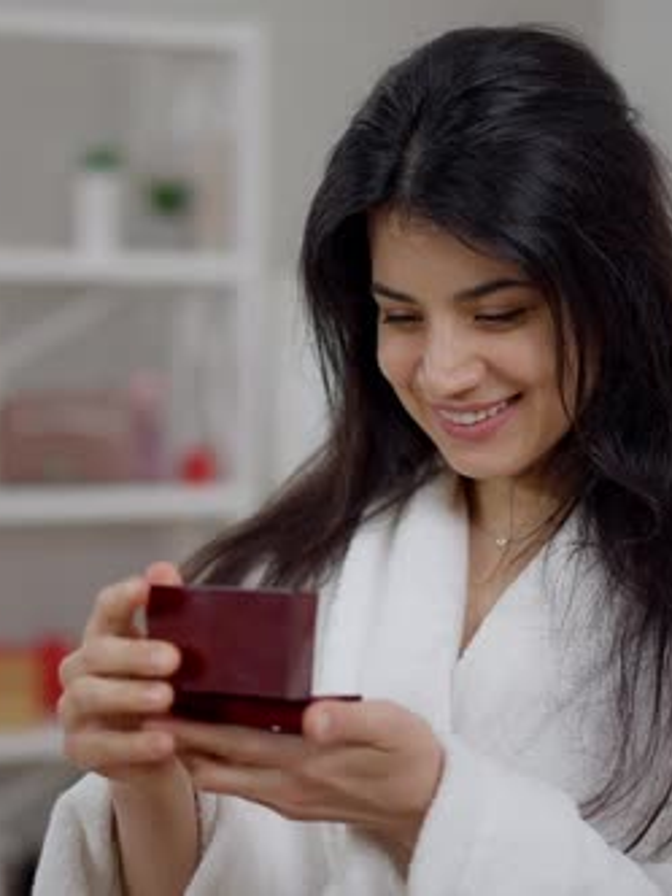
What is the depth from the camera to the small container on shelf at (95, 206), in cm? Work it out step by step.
Edge pixels: (99, 144), (99, 254)
Actual span across the line of sight ≈ 16.7 cm
Span in pixels = 254 - 144 = 110 px
Focal length ≈ 1610 px
Depth = focal length × actual span / span in pixels = 1610 × 16.7 / 110 = 244.4 cm
